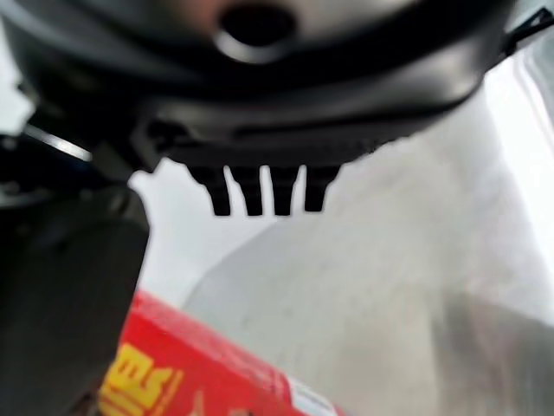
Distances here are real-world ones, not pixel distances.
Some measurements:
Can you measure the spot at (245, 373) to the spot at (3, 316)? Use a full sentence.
The spot at (3, 316) lies at a distance from the spot at (245, 373) of about 13.0 centimetres.
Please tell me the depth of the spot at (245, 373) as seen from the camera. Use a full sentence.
The z-distance from the camera to the spot at (245, 373) is 16.2 centimetres.
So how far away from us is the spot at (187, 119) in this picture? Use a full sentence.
From the look of it, the spot at (187, 119) is 6.2 centimetres from the camera.
